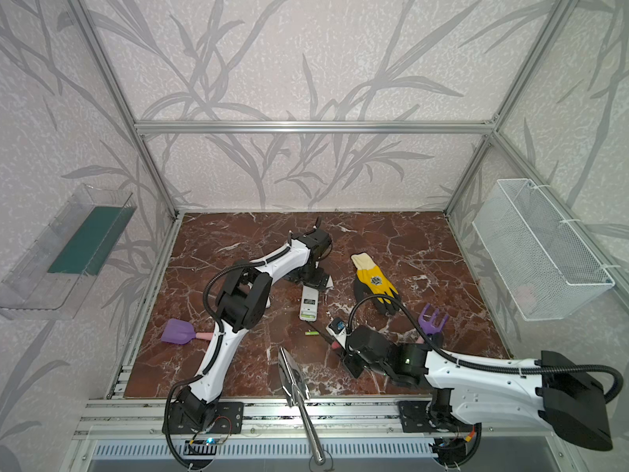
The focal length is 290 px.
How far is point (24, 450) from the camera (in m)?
0.608
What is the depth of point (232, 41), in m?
0.800
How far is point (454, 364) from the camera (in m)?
0.535
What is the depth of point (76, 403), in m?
0.749
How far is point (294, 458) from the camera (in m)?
0.707
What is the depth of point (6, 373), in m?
0.573
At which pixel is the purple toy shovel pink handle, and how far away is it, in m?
(174, 325), 0.916 m
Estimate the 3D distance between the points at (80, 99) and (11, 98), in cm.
20.1
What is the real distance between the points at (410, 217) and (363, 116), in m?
0.489
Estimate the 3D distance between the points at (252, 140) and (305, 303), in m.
0.602
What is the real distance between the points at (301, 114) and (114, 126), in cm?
59.1
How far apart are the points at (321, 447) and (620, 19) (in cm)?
117.1
